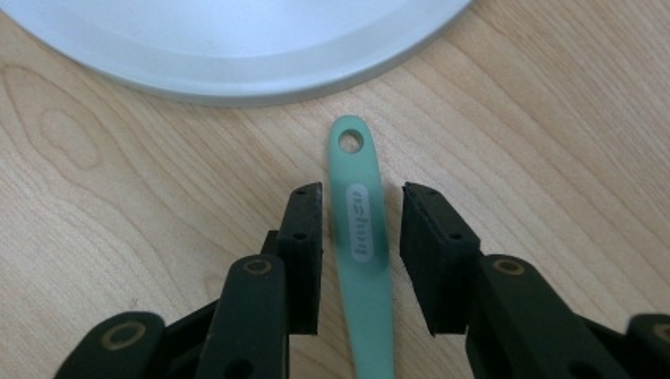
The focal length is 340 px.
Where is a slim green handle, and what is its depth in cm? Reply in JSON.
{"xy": [364, 300], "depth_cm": 11.1}
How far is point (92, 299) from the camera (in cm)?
11.5
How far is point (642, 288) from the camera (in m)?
0.119
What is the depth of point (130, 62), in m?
0.105
